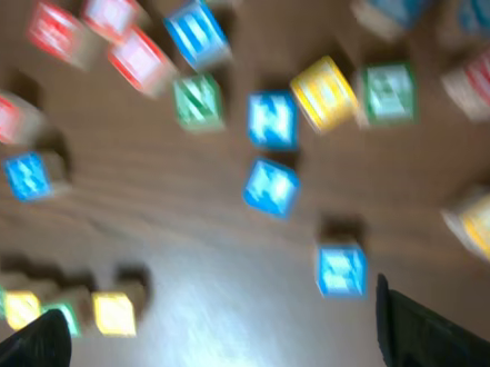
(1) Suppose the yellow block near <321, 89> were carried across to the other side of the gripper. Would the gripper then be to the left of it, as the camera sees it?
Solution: no
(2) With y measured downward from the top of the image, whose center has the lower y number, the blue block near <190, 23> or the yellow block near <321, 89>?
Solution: the blue block
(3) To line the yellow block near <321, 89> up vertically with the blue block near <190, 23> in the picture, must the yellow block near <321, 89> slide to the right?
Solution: no
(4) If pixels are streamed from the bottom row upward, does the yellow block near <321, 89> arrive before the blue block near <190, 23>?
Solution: yes
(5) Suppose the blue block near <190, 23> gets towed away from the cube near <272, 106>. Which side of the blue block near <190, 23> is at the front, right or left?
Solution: left
